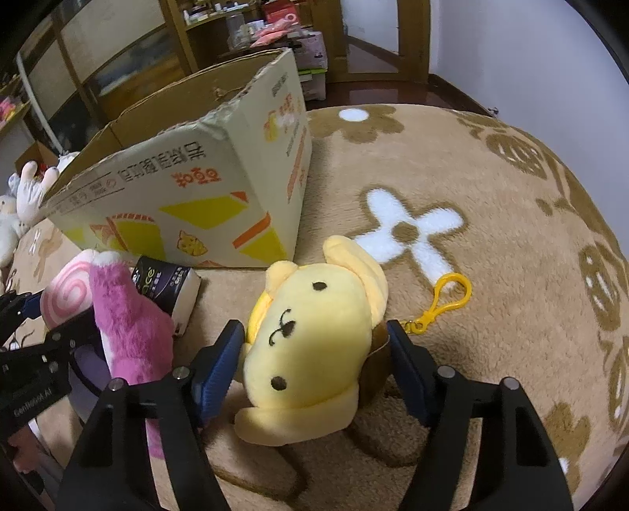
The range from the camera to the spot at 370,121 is 239mm.
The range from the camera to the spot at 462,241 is 145mm.
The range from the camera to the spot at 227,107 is 73mm.
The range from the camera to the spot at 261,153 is 102mm.
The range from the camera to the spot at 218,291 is 164mm.
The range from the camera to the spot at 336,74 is 1359mm.
